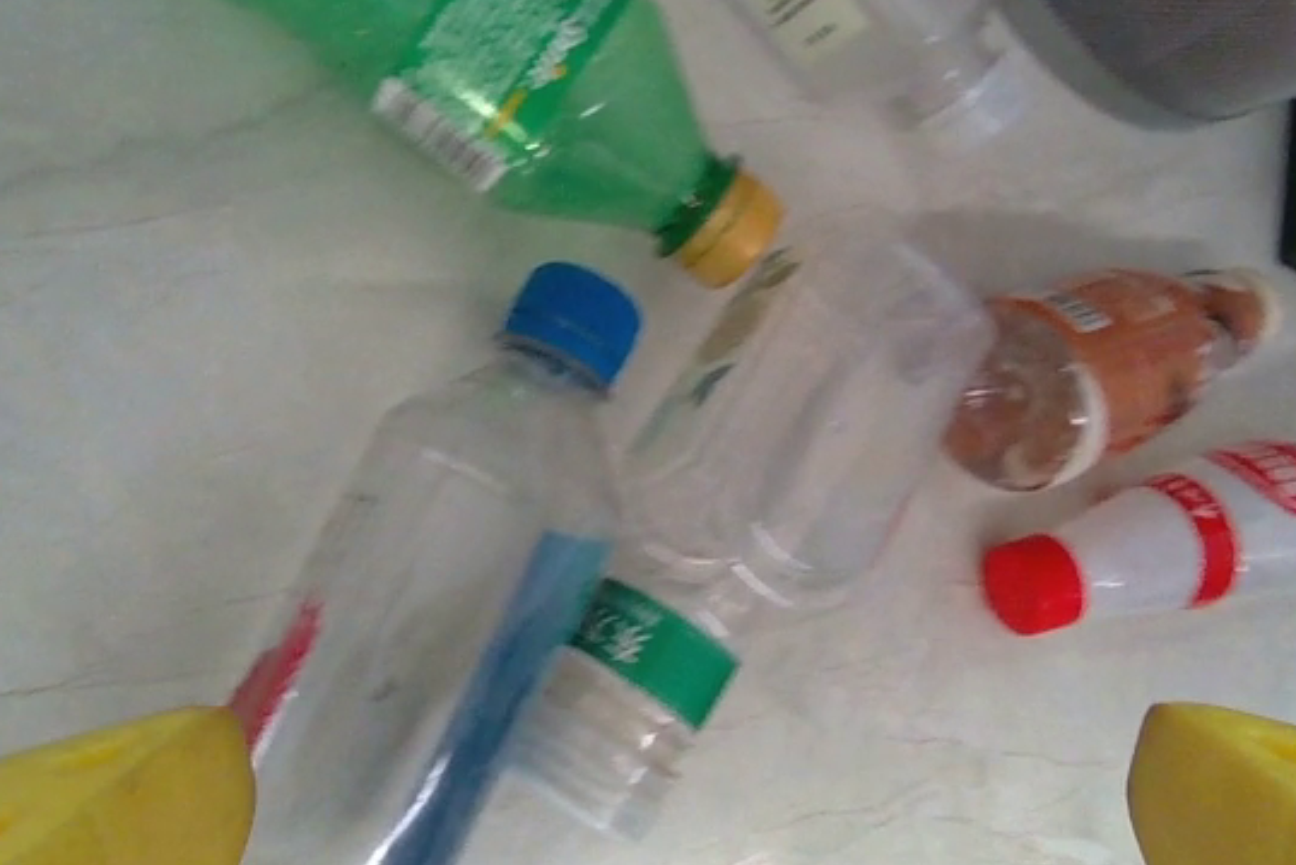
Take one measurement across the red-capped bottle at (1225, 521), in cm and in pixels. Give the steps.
Real span ≈ 4.6 cm
Edge pixels: (1206, 457), (1246, 591)
Span in pixels = √((1246 - 1206)² + (591 - 457)²) = 140 px
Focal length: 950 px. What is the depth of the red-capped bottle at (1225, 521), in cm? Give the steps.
Distance = focal length × real span / span in pixels = 950 × 4.6 / 140 = 31.2 cm
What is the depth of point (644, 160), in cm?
22.1
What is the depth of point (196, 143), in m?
0.22
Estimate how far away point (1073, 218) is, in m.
0.35
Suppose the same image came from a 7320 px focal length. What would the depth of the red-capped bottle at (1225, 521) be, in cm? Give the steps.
Distance = focal length × real span / span in pixels = 7320 × 4.6 / 140 = 240.5 cm
